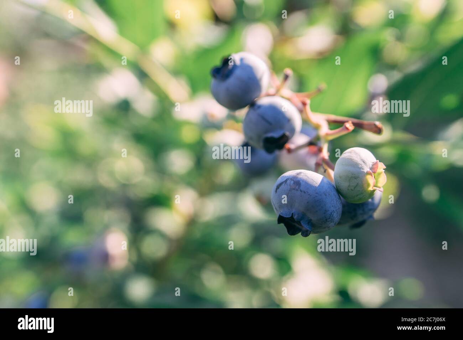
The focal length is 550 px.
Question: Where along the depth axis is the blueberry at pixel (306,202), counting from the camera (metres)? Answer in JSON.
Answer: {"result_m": 0.107}

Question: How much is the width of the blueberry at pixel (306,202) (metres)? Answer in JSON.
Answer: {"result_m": 0.014}

